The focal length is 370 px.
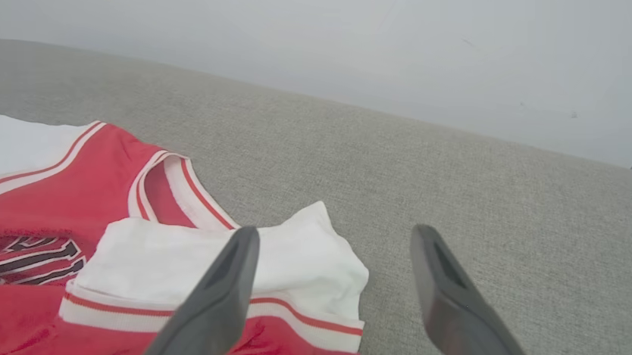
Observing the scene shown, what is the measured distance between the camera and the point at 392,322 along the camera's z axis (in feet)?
0.734

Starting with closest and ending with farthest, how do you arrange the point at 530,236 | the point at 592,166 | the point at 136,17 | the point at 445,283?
the point at 445,283
the point at 530,236
the point at 592,166
the point at 136,17

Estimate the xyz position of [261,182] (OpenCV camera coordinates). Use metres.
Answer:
(-0.044, 0.004, 0.302)

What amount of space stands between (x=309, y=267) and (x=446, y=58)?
1.233ft

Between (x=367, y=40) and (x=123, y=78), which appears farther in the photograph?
(x=367, y=40)

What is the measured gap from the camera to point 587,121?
0.467 m

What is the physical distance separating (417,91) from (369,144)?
217 mm

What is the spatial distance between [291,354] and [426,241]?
0.434 feet

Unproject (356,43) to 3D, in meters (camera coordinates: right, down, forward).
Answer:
(0.055, -0.180, 0.501)

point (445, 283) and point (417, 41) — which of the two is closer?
point (445, 283)

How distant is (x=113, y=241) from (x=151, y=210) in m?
0.065

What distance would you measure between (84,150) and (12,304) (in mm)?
156

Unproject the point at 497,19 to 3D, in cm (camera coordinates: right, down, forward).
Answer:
(20.9, -18.2, 41.9)

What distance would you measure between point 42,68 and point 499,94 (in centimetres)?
58.0

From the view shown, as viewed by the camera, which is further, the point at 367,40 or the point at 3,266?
the point at 367,40

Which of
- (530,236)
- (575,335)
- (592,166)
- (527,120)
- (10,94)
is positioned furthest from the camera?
(527,120)

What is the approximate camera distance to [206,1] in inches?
20.93

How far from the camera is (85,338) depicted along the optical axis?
0.596ft

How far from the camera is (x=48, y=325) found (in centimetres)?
18.7

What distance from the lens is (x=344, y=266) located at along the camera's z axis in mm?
213

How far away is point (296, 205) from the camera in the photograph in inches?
11.21

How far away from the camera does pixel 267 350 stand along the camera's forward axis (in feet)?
0.664

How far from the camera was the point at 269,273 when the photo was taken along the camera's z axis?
20.3cm
